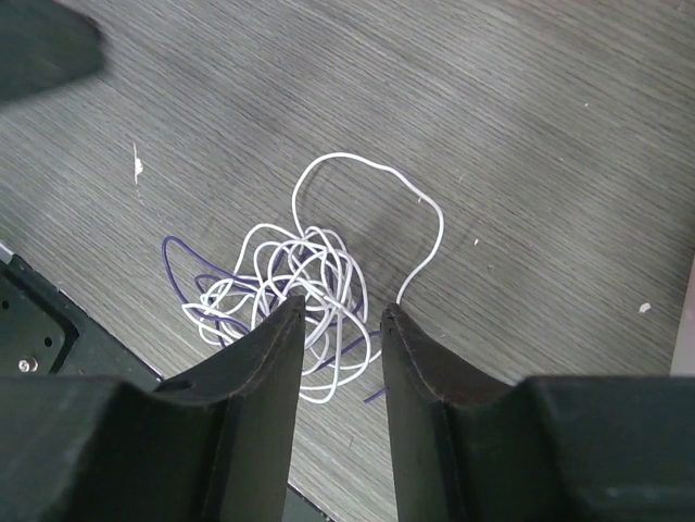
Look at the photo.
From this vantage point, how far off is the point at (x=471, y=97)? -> That's 7.9 in.
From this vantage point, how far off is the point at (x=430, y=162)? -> That's 8.2 in.
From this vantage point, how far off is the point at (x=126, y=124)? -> That's 9.8 in.
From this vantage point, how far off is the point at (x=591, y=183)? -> That's 7.6 in.
